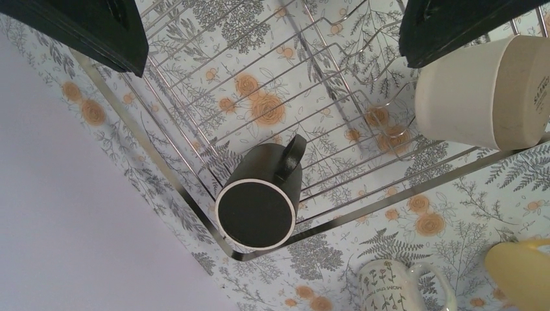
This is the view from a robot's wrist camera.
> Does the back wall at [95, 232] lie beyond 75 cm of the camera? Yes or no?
no
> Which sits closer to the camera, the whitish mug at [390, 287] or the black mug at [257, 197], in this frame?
black mug
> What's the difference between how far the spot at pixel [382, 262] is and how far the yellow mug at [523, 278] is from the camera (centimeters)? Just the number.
8.9
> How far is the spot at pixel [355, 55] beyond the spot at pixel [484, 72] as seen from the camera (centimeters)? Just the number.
12.2
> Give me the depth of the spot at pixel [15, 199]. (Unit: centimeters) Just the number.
30.6
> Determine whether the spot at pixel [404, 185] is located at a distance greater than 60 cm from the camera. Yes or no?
no
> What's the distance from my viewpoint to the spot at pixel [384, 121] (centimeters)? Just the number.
36.0
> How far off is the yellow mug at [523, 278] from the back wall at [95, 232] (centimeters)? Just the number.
54.3
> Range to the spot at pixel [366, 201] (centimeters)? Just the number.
40.7
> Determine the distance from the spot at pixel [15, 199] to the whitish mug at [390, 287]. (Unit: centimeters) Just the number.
47.5
